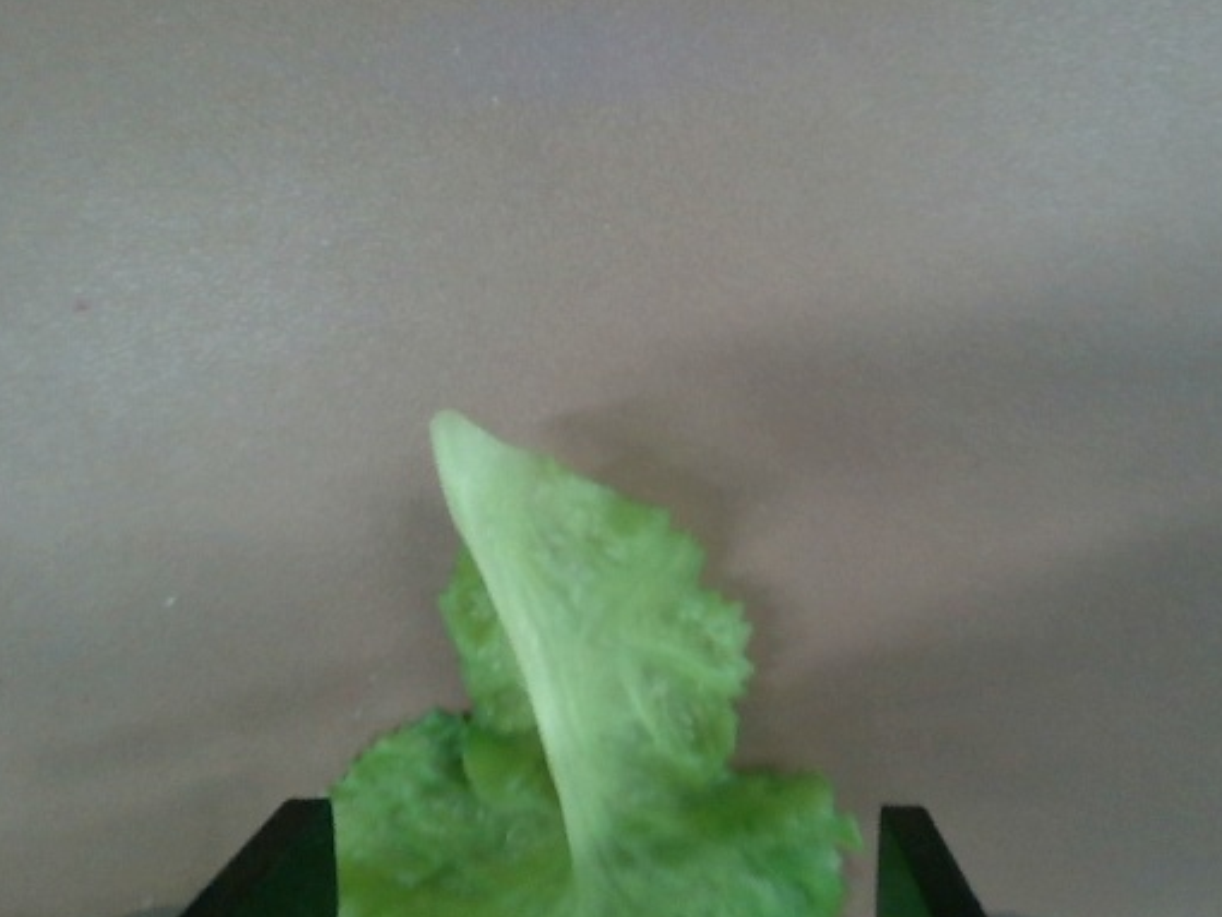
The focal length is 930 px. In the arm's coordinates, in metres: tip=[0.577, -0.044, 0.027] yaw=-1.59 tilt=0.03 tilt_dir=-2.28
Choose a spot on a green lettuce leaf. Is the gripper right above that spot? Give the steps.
Green lettuce leaf: pixel (570, 886)
Where the gripper would land: (615, 813)
Gap right in the image ≈ -0.009 m
Gap up in the image ≈ -0.015 m
Image right, in the arm's axes = (cos(yaw), sin(yaw)) = (cos(-1.59), sin(-1.59)) = (-0.019, -1.000)
Image up, in the arm's axes = (-sin(yaw), cos(yaw)) = (1.000, -0.019)
Move = gap right · image right + gap up · image up = -0.009 · (-0.019, -1.000) + (-0.015) · (1.000, -0.019) = (-0.015, 0.009) m
Goal = tip + move = (0.577, -0.044) + (-0.015, 0.009) = (0.562, -0.035) m
Length of the move = √((-0.015)² + 0.009²) = 0.017 m
Lined up (within 0.02 m)? 0.017 < 0.02, so yes
